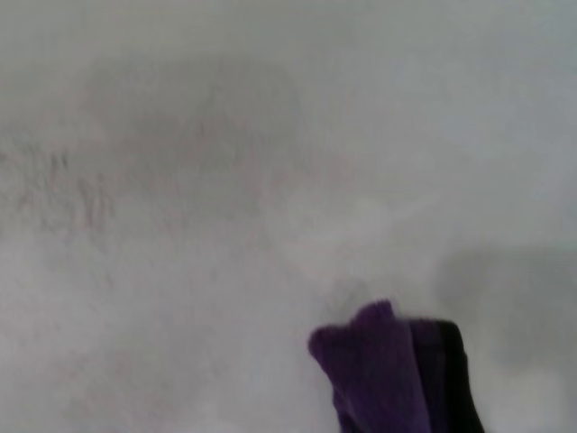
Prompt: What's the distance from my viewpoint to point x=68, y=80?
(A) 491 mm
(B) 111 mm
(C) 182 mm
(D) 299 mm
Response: (D)

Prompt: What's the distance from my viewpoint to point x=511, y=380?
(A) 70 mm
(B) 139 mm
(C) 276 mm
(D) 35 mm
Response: (C)

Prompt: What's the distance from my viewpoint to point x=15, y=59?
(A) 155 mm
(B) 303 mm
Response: (B)

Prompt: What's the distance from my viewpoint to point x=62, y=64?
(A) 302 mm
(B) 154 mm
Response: (A)

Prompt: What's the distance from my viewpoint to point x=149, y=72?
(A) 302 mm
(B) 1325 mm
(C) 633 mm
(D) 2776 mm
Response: (A)

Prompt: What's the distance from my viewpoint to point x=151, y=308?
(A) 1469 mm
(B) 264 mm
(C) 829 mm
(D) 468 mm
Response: (B)

